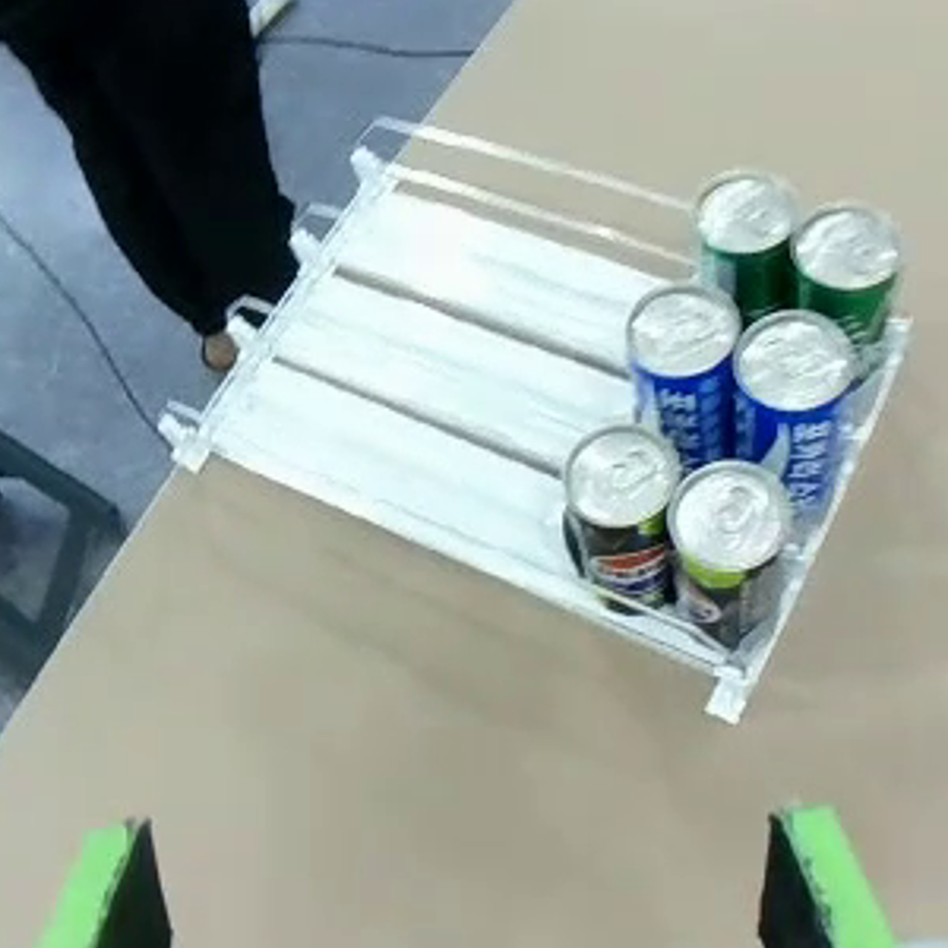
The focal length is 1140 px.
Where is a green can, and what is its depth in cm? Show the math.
Pixel: (747, 213)
Opposite edges: (699, 248), (791, 248)
Span in pixels = 791 - 699 = 92 px
Real span ≈ 4.4 cm
Depth = focal length · real span / span in pixels = 1140 · 4.4 / 92 = 54.5 cm
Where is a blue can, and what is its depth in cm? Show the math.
Pixel: (684, 323)
Opposite edges: (633, 377), (731, 377)
Span in pixels = 731 - 633 = 98 px
Real span ≈ 4.4 cm
Depth = focal length · real span / span in pixels = 1140 · 4.4 / 98 = 51.2 cm
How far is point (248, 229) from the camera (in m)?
1.448
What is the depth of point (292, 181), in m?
2.072
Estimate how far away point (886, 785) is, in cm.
52.9
